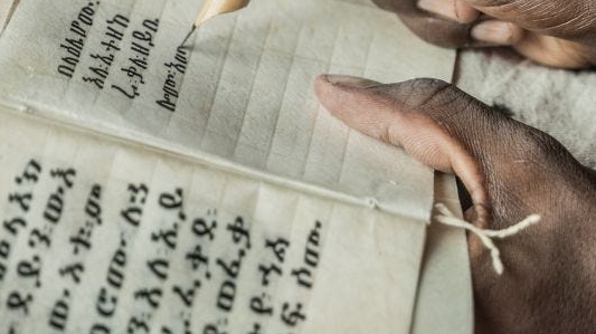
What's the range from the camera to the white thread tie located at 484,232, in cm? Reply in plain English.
Looking through the camera, the white thread tie located at 484,232 is about 44.0 cm away.
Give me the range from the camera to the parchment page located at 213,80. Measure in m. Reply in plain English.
From the viewpoint of this photo, the parchment page located at 213,80 is 0.470 m away.
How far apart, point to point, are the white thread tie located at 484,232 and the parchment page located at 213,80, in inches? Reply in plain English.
The actual distance between the white thread tie located at 484,232 and the parchment page located at 213,80 is close to 3.6 in.
